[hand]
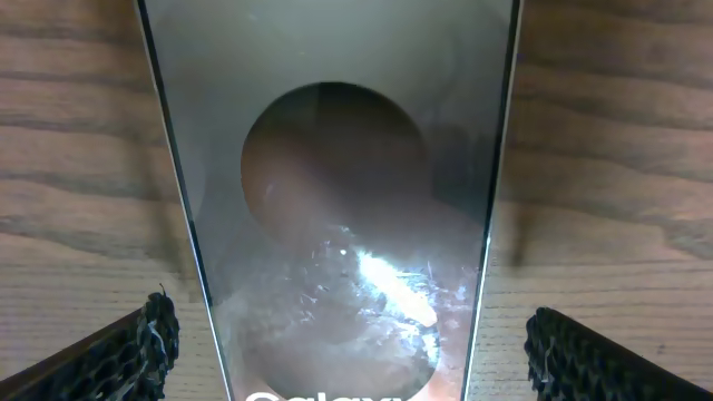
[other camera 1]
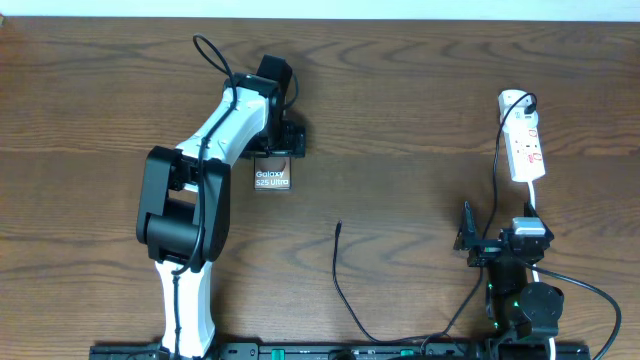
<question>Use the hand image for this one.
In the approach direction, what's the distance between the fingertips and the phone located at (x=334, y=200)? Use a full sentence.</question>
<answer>Depth-wise, along the approach, the phone located at (x=334, y=200) lies in front of the fingers by 1.1 centimeters.</answer>
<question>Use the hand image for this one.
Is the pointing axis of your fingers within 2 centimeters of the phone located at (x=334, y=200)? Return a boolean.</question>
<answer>false</answer>
